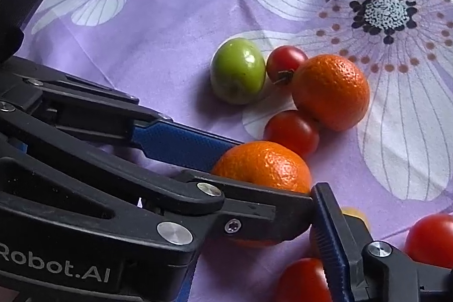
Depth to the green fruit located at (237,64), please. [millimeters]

171 millimeters

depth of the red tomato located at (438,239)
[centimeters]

10.6 centimeters

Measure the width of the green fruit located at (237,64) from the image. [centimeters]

3.2 centimeters

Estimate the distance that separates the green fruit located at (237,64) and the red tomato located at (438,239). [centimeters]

13.5 centimeters

